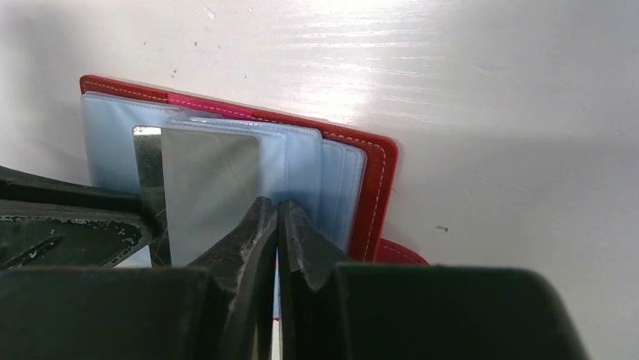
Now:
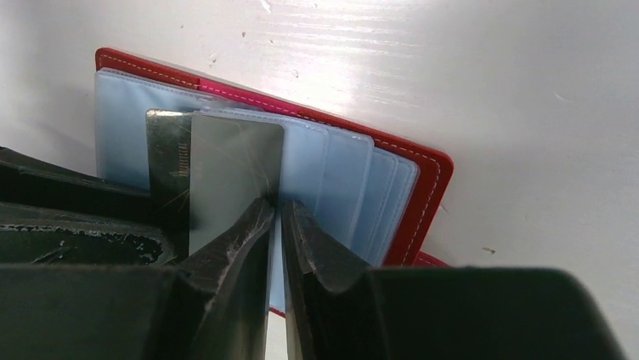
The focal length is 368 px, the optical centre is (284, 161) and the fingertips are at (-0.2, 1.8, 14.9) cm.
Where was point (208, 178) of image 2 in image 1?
[191, 188]
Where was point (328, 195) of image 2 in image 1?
[292, 191]
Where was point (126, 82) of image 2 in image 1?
[107, 102]
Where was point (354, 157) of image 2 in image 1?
[304, 150]
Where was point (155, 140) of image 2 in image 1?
[143, 154]
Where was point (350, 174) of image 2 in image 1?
[306, 168]
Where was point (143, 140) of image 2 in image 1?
[131, 155]
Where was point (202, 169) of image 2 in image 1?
[186, 180]
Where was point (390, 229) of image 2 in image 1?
[347, 218]
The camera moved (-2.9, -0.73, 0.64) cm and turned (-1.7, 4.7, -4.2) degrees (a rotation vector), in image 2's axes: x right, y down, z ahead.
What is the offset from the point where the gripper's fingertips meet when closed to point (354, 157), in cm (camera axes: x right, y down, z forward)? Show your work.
Match in image 1: (304, 150)
Lens distortion: small
Without the rotation = (304, 150) rotated by (1.7, -4.7, 4.2) degrees = (275, 139)
Shift in x = 275 - 354 = -79 px
Pixels from centre = 275 - 284 = -9 px
Depth = (focal length * move right - pixels from centre * move ahead) / shift = (368 * (-2.9) - (-9) * 0.64) / (-79) = (-1067.2 - (-5.76)) / (-79) = -1061.44 / (-79) = 13.4 cm
Right of the camera = (x - centre x) * depth / focal length = (354 - 284) * 13.4 / 368 = 2.5 cm
Down from the camera = (y - centre y) * depth / focal length = (157 - 161) * 13.4 / 368 = -0.1 cm
From the fingertips = (right, down, depth) - fingertips = (2.5, -0.1, 13.4) - (-0.2, 1.8, 14.9) = (2.7, -1.9, -1.5) cm
If I closed now, would that point be between the fingertips? no
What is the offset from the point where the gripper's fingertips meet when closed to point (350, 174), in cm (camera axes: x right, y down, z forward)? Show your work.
Match in image 1: (306, 168)
Lens distortion: small
Without the rotation = (306, 168) rotated by (1.7, -4.7, 4.2) degrees = (276, 158)
Shift in x = 276 - 350 = -74 px
Pixels from centre = 276 - 284 = -8 px
Depth = (focal length * move right - pixels from centre * move ahead) / shift = (368 * (-2.9) - (-8) * 0.64) / (-74) = (-1067.2 - (-5.12)) / (-74) = -1062.08 / (-74) = 14.4 cm
Right of the camera = (x - centre x) * depth / focal length = (350 - 284) * 14.4 / 368 = 2.6 cm
Down from the camera = (y - centre y) * depth / focal length = (174 - 161) * 14.4 / 368 = 0.5 cm
From the fingertips = (right, down, depth) - fingertips = (2.6, 0.5, 14.4) - (-0.2, 1.8, 14.9) = (2.8, -1.3, -0.5) cm
If I closed now, would that point be between the fingertips? maybe
